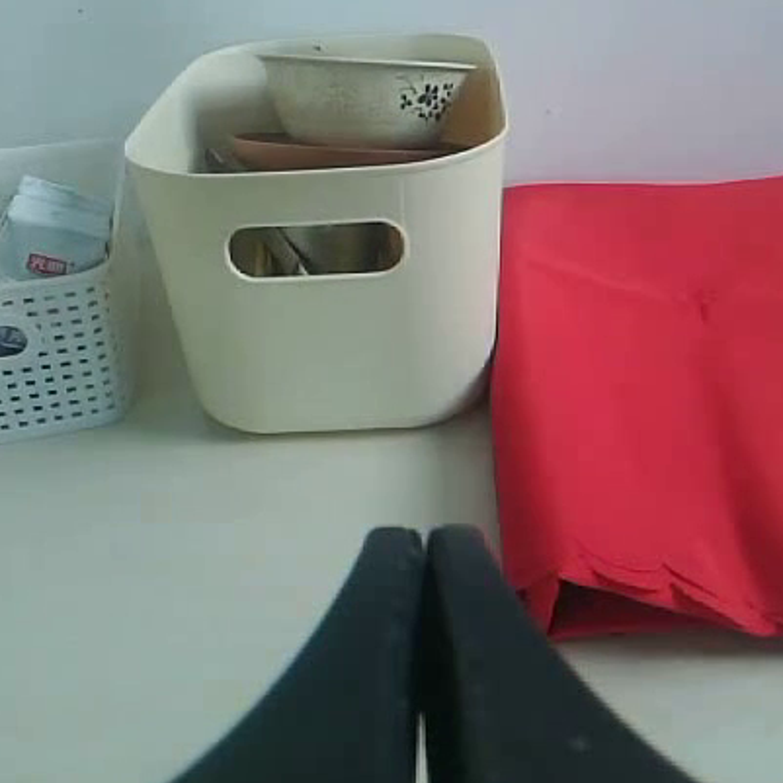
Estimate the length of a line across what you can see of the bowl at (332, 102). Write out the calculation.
Physical size ≈ 9.9 cm
Opposite edges: (271, 97), (447, 107)
Size in pixels = √((447 - 271)² + (107 - 97)²) = 176 px
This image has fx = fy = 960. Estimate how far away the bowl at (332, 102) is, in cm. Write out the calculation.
Distance = focal length × physical size / size in pixels = 960 × 9.9 / 176 = 54.0 cm
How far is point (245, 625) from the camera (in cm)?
37.9
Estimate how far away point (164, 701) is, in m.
0.350
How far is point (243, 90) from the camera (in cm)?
59.2
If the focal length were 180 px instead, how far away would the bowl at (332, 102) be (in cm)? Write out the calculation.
Distance = focal length × physical size / size in pixels = 180 × 9.9 / 176 = 10.1 cm
